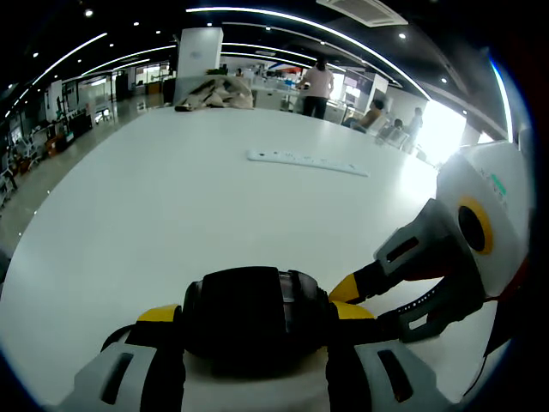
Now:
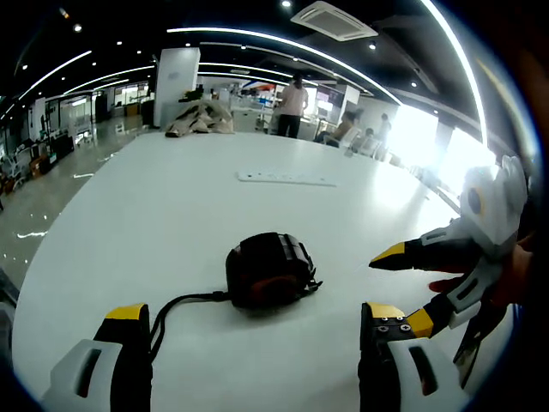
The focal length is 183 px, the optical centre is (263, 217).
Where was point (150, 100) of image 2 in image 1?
[172, 79]
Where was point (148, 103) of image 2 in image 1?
[170, 81]
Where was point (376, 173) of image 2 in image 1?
[403, 166]
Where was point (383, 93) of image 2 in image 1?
[412, 86]
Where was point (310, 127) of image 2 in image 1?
[336, 112]
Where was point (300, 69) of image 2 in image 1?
[328, 54]
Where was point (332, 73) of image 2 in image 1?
[360, 60]
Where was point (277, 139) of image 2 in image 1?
[300, 118]
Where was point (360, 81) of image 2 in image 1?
[389, 70]
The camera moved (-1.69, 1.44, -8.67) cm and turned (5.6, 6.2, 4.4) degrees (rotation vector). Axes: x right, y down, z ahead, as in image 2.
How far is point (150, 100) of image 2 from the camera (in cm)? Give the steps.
In image 1: (172, 79)
Lens distortion: too large to triangulate
Estimated depth ≈ 379.3 cm
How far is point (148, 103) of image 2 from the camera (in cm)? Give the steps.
In image 1: (170, 81)
Lens distortion: too large to triangulate
Estimated depth ≈ 382.1 cm
